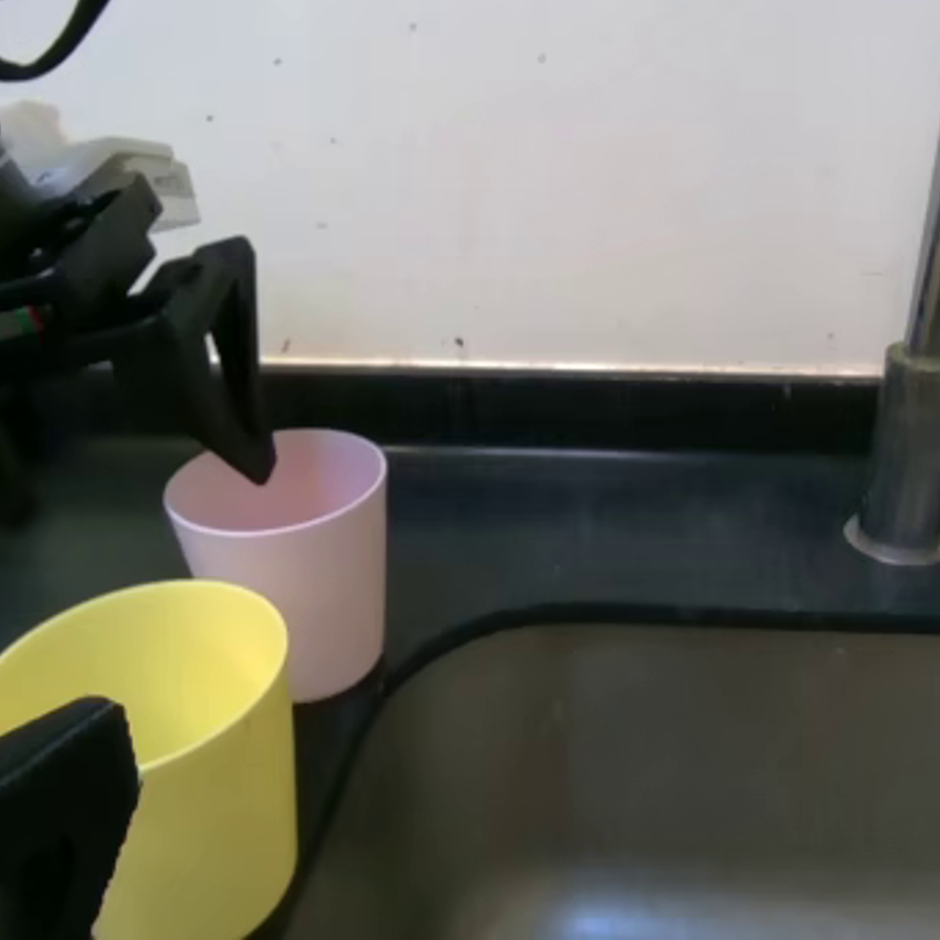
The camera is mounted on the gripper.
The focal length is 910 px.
Hey, is the yellow cup located at <172, 646> more than 300 mm away from the gripper's fingertips if you measure in a straight line? Reply YES or NO.
NO

Quick check: is the hand left or right of the pink cup located at <282, 538> in the frame?
right

In the direction the gripper is pointing, would moving 77 mm take the fingertips beyond the pink cup located at <282, 538>? Reply YES or NO.
NO

